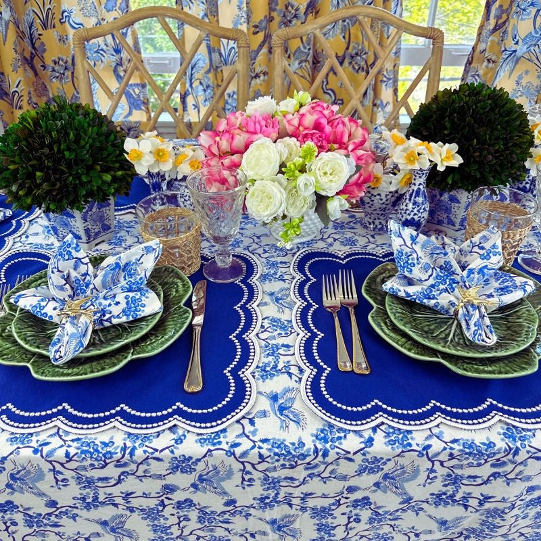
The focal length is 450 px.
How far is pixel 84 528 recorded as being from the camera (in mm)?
605

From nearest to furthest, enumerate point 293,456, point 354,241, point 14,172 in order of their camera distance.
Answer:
point 293,456
point 14,172
point 354,241

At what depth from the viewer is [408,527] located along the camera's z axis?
0.63 metres

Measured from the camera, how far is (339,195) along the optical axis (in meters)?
0.78

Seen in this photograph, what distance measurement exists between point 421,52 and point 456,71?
11.4 inches

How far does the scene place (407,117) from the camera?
7.50 ft

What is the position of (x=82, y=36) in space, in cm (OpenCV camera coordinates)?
(-48, -60, 115)

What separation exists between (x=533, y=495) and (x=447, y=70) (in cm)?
204

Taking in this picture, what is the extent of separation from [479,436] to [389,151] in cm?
52

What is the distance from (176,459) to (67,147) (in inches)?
21.4

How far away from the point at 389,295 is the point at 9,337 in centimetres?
57

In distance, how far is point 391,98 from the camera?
1.88 m

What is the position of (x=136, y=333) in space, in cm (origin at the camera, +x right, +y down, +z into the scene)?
(-19, 9, 63)

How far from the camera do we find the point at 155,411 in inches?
22.5

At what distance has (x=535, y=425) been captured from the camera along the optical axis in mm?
557

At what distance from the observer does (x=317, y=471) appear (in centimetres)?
55

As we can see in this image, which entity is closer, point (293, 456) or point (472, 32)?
point (293, 456)

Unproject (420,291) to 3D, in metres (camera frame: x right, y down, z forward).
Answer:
(0.23, 0.03, 0.68)

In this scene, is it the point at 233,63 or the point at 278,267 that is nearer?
the point at 278,267

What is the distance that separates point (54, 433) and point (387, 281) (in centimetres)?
53

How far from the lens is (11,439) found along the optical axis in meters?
0.54

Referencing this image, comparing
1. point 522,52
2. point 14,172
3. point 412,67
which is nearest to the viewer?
point 14,172
